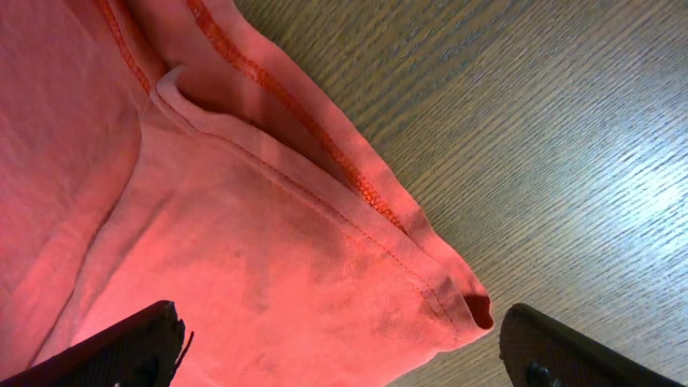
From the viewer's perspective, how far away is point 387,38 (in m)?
0.144

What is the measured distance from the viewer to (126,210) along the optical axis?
0.192 meters

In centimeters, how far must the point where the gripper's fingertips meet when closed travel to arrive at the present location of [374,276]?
8.1

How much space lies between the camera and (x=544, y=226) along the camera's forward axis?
0.156 m

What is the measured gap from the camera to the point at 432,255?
16.5 centimetres

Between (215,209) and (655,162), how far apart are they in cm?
19.8

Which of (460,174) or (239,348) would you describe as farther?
(239,348)

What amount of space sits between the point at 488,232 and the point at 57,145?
9.06 inches

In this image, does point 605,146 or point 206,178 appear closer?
point 605,146

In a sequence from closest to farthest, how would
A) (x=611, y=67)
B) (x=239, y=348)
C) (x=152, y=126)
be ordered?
(x=611, y=67) < (x=152, y=126) < (x=239, y=348)

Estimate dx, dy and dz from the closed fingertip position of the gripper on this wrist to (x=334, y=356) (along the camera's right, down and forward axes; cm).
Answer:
(-0.3, 5.9, 10.4)

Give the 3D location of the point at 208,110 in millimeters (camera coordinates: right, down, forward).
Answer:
(-63, -39, 164)

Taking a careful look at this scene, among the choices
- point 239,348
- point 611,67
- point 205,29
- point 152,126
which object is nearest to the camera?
point 611,67

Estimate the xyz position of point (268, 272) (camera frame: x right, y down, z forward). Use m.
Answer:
(-0.039, 0.043, 0.189)

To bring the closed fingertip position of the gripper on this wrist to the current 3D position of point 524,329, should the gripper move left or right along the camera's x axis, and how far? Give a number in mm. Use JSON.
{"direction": "right", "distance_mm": 45}

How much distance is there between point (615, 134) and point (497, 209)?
2.11 inches

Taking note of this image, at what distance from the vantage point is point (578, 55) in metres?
0.133

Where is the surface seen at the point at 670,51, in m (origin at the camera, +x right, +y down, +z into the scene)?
(0.121, -0.052, 0.127)

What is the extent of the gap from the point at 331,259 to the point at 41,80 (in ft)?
0.574

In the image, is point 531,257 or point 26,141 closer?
point 531,257

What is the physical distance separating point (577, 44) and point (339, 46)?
93mm

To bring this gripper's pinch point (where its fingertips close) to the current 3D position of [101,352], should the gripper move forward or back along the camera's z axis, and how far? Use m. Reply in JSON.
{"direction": "back", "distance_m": 0.030}

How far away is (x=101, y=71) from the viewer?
6.68 inches

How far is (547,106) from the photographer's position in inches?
5.53

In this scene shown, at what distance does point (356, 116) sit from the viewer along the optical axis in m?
0.156

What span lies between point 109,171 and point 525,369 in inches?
8.14

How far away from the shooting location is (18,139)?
0.631 feet
